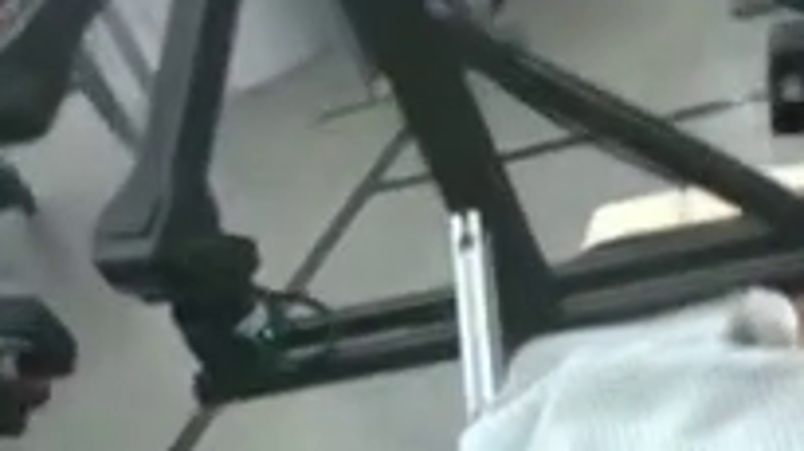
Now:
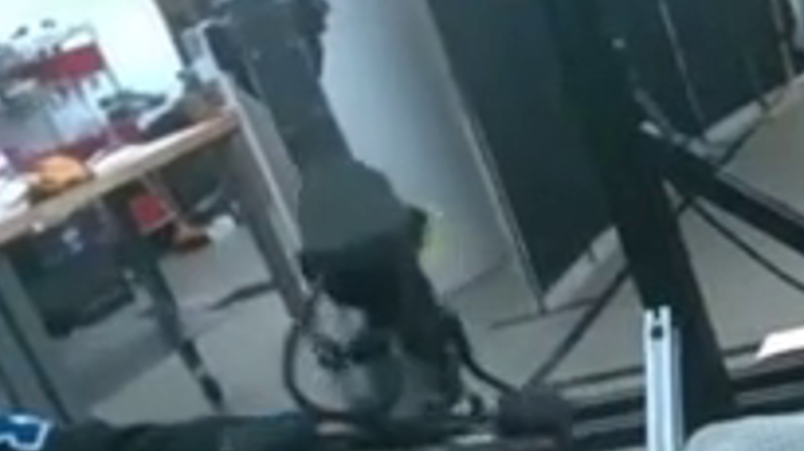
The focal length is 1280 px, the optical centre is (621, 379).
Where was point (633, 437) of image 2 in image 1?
[444, 353]
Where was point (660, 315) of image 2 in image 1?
[468, 220]
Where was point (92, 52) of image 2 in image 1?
out of view
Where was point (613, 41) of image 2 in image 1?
out of view
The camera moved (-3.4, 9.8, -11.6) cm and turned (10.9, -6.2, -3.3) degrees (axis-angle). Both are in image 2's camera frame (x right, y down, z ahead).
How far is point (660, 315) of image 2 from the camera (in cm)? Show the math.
Match in image 1: (468, 220)
Lens distortion: small
Corrected for the turn = (468, 220) rotated by (-10.9, 6.2, 3.3) degrees = (610, 460)
Shift in y = 460 - 315 = 145 px
Pixels from centre = 460 - 379 = 81 px
Depth = (focal length * move down - pixels from centre * move ahead) / shift = (1280 * 9.8 - 81 * (-11.6)) / 145 = (12544 - (-939.6)) / 145 = 13483.6 / 145 = 93.0 cm
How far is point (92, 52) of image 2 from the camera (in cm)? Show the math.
Match in image 1: out of view, so can't triangulate
Depth ~ 470.1 cm
